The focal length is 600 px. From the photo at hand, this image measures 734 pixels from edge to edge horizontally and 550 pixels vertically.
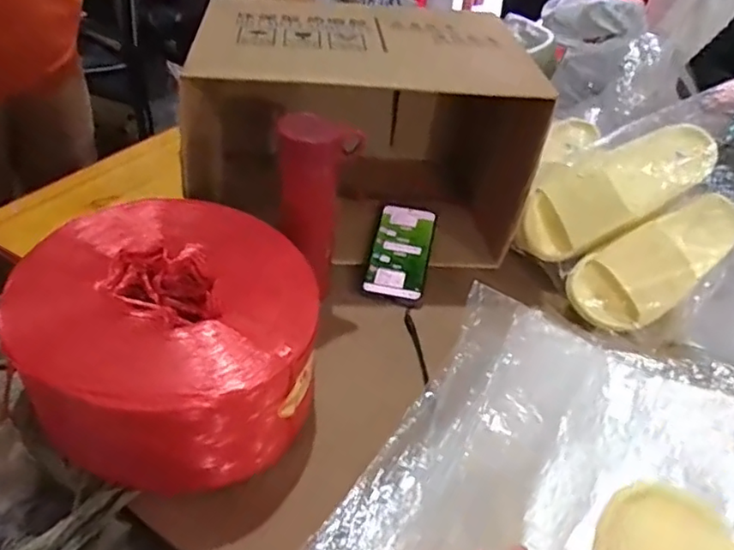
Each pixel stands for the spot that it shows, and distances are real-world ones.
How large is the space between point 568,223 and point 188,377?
50.8cm

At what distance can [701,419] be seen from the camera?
0.550m

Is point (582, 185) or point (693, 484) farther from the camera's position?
point (582, 185)

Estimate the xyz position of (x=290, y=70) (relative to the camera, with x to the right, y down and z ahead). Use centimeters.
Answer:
(-8.2, -21.7, 63.7)

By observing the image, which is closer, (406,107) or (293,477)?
(293,477)

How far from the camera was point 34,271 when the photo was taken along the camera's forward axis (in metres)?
0.549

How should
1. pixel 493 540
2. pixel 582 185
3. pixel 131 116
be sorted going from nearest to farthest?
pixel 493 540 → pixel 582 185 → pixel 131 116

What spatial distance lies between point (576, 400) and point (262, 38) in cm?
53.2

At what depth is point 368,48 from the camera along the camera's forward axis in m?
0.712

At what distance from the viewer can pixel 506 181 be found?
0.804 metres

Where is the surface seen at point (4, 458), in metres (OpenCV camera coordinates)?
(-0.349, 0.177, 0.572)

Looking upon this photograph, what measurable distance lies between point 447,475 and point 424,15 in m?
0.627

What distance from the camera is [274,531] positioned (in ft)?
1.673

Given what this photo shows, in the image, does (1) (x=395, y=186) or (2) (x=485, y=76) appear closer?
(2) (x=485, y=76)

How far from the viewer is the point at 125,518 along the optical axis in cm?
52.5

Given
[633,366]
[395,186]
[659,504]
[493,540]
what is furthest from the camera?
[395,186]

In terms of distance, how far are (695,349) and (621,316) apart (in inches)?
3.58

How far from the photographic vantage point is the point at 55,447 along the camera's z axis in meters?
0.558

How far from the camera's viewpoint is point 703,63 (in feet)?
3.859

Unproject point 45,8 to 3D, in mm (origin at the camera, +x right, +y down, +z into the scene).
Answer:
(-489, -405, 905)

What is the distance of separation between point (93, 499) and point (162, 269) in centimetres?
21.3

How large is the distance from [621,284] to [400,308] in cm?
26.1

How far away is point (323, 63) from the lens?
66.0cm
